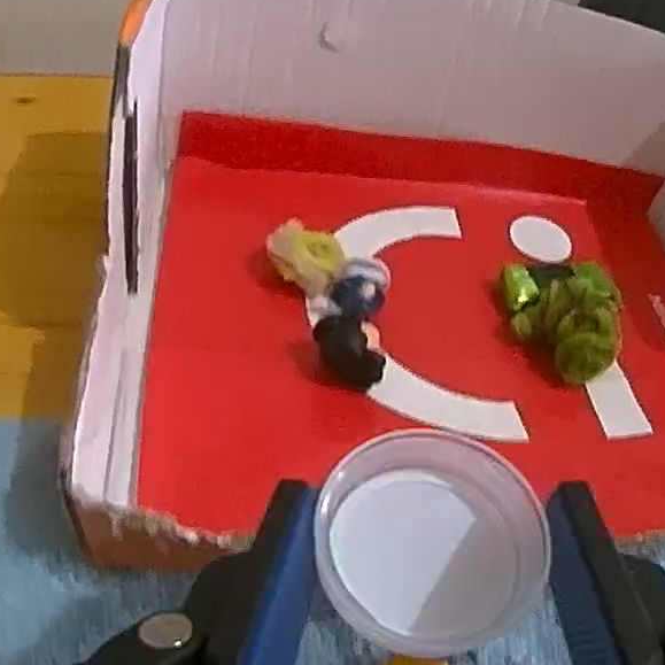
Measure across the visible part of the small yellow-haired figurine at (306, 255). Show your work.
Actual span ≈ 3.1 cm
Edges: (274, 230), (335, 277)
Apparent span = √((335 - 274)² + (277 - 230)²) = 77 px
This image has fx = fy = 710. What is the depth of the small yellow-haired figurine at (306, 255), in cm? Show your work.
Distance from the camera = focal length · actual span / apparent span = 710 · 3.1 / 77 = 28.6 cm
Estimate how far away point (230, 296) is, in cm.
26.5
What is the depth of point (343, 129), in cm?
31.6
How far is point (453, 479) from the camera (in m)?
0.13
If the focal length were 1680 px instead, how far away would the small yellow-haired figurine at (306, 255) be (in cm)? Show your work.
Distance from the camera = focal length · actual span / apparent span = 1680 · 3.1 / 77 = 67.6 cm
